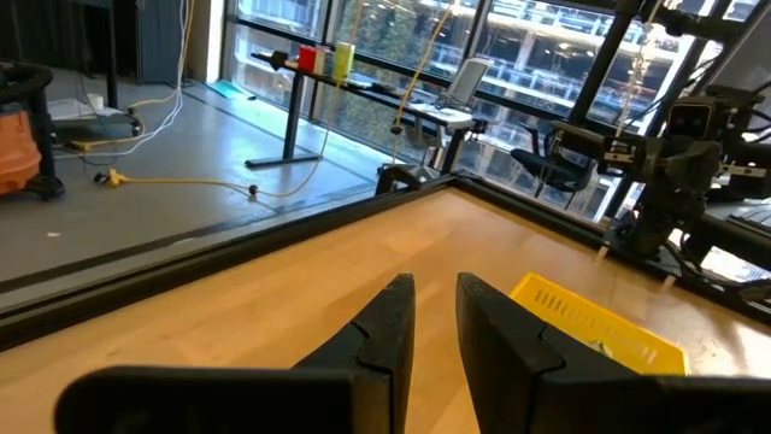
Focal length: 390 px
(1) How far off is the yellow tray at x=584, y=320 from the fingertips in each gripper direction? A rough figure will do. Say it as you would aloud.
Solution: Nineteen centimetres to the right, then seventeen centimetres down, then twenty-four centimetres forward.
